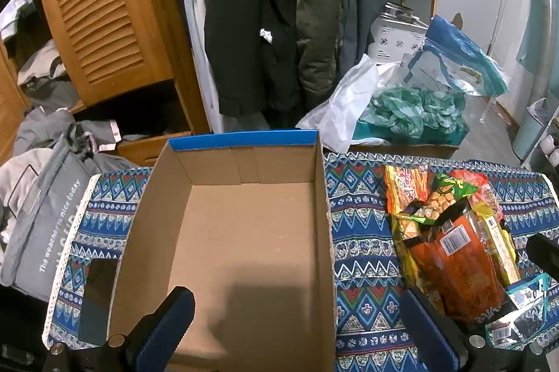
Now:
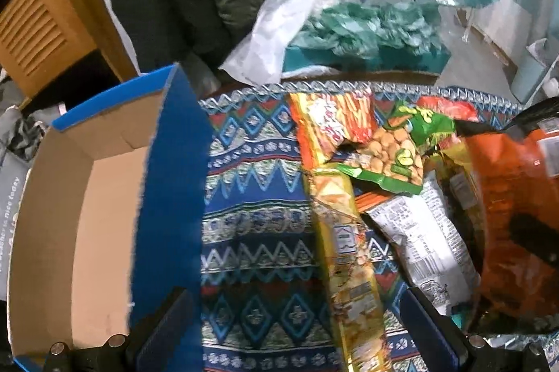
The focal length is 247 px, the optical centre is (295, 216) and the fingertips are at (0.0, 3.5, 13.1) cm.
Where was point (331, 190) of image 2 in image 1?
[410, 229]
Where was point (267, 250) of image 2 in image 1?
[372, 266]
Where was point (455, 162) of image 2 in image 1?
[477, 213]
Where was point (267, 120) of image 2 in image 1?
[359, 180]
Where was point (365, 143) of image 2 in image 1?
[426, 201]
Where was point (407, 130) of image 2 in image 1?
[452, 194]
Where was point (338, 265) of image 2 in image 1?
[419, 273]
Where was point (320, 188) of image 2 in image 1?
[405, 227]
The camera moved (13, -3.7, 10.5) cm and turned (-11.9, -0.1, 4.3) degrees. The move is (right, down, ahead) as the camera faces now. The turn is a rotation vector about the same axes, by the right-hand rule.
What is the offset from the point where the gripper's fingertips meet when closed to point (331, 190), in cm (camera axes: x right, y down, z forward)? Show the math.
In image 1: (410, 229)
Lens distortion: too large to triangulate
Depth by eye: about 20.9 cm
Right of the camera = (x - centre x) * depth / focal length = (331 - 295) * 20.9 / 247 = 3.0 cm
Down from the camera = (y - centre y) * depth / focal length = (190 - 216) * 20.9 / 247 = -2.2 cm
From the fingertips = (right, down, depth) - fingertips = (3.0, -2.2, 20.9) - (0.0, 3.5, 13.1) = (3.0, -5.7, 7.8) cm
Between the fingers? no
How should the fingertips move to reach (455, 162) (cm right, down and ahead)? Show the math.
In image 1: (477, 213)
Lens distortion: too large to triangulate
Depth by eye: about 19.1 cm
Right of the camera: about 14.9 cm
Down from the camera: about -5.1 cm
From the fingertips = (right, down, depth) - fingertips = (14.9, -5.1, 19.1) - (0.0, 3.5, 13.1) = (14.9, -8.6, 6.0) cm
Between the fingers? no
